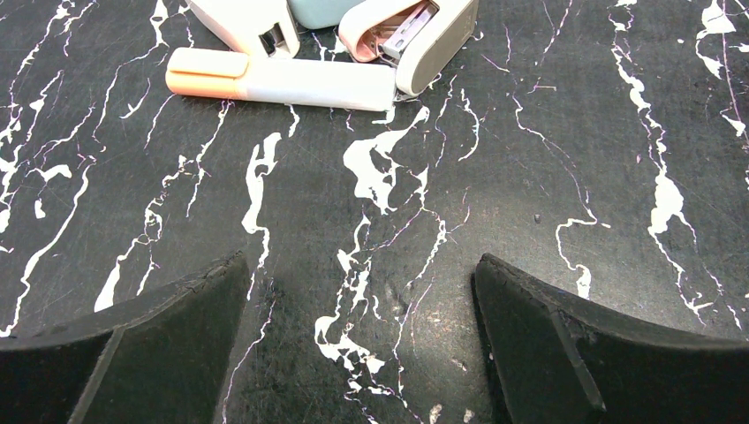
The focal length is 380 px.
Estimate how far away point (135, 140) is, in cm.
19.5
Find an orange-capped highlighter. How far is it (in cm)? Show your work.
Location: (216, 74)
Endpoints: (167, 69), (395, 90)
Apparent size = sqrt((395 - 167)**2 + (90 - 69)**2) = 229 px
Real size ~ 11.5 cm
Depth = focal length * real size / apparent size = 380 * 11.5 / 229 = 19.1 cm
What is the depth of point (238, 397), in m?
0.14
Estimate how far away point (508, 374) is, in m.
0.12
